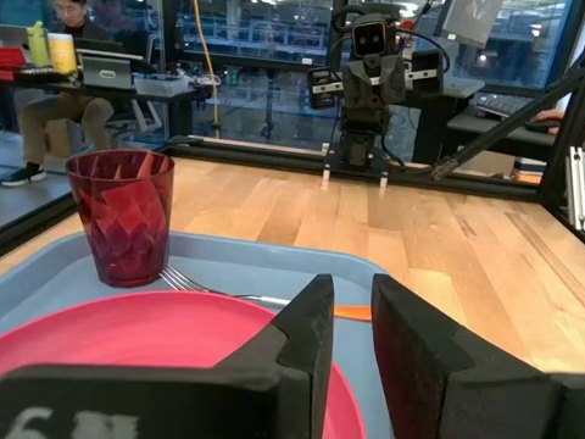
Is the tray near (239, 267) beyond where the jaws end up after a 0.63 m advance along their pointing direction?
no
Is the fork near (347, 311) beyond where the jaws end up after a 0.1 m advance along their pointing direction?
yes
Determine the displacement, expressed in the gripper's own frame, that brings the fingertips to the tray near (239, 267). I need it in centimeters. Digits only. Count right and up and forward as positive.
-9.1, -13.2, 28.2
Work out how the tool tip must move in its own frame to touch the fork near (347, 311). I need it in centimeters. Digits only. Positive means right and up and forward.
2.0, -14.6, 22.0
